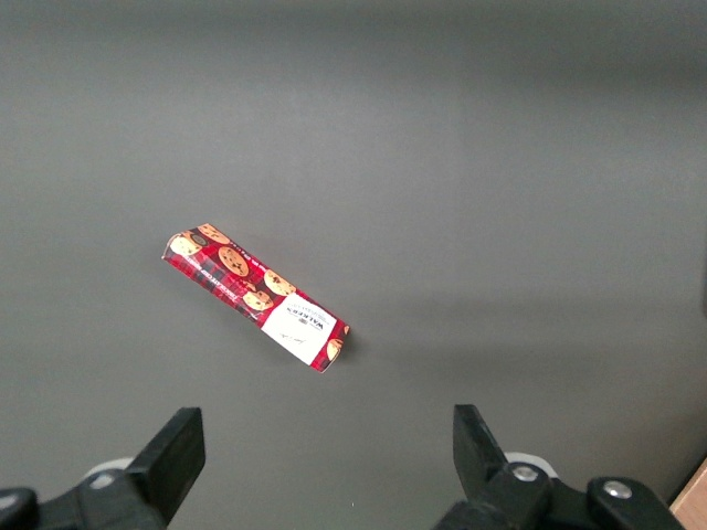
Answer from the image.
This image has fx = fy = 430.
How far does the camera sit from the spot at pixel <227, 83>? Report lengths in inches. Approx. 20.2in
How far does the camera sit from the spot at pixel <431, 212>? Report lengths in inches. Approx. 21.2in
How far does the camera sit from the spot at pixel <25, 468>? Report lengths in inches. Approx. 24.0in
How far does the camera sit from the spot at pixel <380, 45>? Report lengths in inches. Approx. 19.9in
